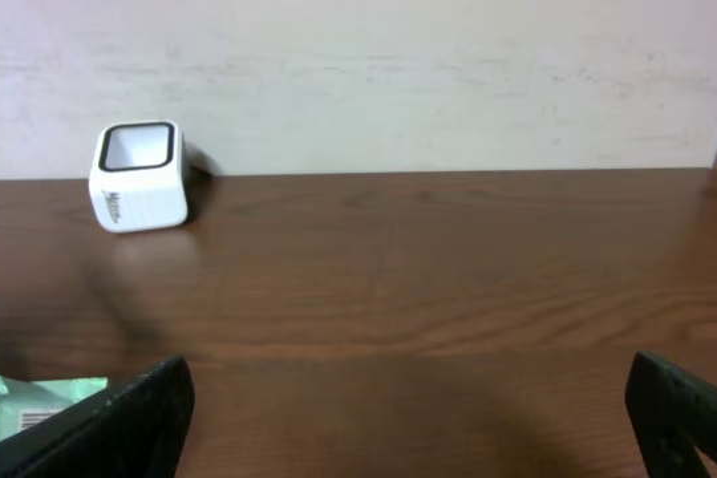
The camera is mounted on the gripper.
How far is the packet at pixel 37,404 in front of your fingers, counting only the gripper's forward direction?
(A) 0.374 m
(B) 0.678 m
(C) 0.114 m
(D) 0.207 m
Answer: C
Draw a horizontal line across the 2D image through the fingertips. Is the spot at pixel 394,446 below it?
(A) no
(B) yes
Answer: B
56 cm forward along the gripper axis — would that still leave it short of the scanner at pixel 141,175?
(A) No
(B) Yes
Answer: A
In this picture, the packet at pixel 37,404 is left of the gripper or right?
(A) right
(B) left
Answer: B
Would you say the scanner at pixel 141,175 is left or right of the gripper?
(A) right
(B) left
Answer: B
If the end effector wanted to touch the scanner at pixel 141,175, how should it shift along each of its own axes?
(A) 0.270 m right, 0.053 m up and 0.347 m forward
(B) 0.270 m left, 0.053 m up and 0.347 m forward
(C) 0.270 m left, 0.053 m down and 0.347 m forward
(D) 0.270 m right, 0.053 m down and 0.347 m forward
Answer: C
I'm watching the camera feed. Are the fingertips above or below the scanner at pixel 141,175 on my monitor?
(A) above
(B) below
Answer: B
